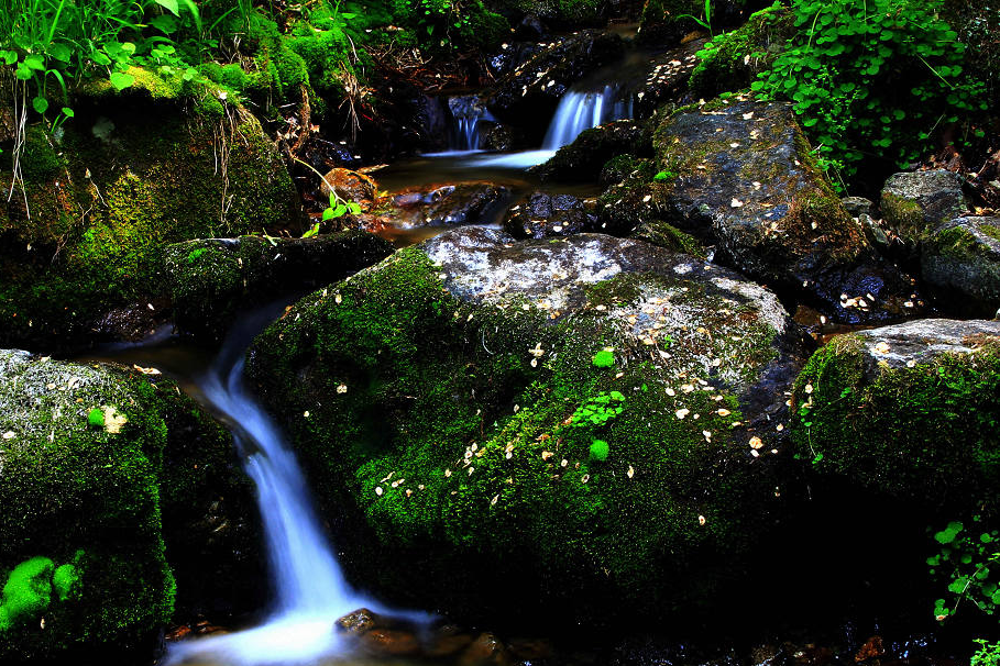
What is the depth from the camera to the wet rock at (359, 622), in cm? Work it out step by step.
Opposite edges: (340, 631), (375, 613)
Real size across the line of sight: about 19.3 cm
Size in pixels = sqrt((375 - 340)^2 + (631 - 613)^2) = 39 px
Focal length: about 760 px
Distance from the camera = focal length * real size / size in pixels = 760 * 19.3 / 39 = 376.1 cm
